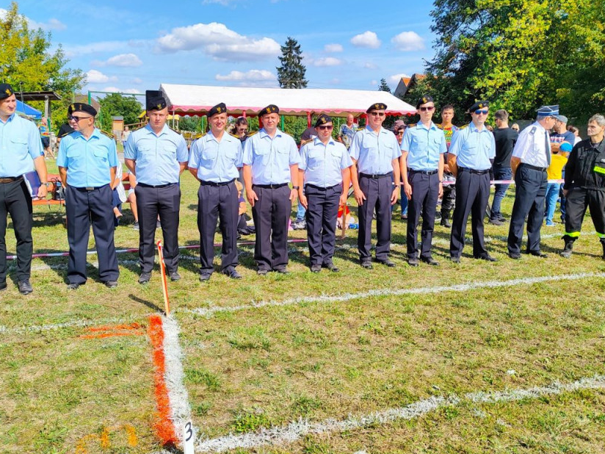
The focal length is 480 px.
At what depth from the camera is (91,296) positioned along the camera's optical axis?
17.9ft

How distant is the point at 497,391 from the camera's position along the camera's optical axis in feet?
11.4

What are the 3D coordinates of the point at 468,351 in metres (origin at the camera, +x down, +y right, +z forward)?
(1.05, 1.40, 4.09)

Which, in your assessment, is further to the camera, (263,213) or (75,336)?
(263,213)

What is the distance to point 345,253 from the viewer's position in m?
7.42

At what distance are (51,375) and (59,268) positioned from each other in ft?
10.4

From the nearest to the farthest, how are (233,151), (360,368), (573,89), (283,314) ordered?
1. (360,368)
2. (283,314)
3. (233,151)
4. (573,89)

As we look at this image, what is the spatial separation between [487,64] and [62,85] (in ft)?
98.8

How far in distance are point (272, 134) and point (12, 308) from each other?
11.6 feet

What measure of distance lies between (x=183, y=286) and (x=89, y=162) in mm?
1833

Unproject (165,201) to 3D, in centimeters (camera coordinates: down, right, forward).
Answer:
(-31, -168, 585)

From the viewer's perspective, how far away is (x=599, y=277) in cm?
607

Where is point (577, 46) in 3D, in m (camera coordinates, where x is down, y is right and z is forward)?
(-9.76, 14.89, 25.51)

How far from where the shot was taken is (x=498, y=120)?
970cm

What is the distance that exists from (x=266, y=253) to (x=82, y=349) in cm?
275

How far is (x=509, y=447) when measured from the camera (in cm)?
289

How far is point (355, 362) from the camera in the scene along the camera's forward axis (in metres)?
3.93

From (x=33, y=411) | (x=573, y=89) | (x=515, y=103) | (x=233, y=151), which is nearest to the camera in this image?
(x=33, y=411)

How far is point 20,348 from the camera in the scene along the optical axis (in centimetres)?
415

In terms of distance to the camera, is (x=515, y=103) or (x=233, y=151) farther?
(x=515, y=103)

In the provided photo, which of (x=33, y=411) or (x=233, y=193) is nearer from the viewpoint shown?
(x=33, y=411)

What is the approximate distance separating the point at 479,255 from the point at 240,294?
3.63 metres

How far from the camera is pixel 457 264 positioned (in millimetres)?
6740
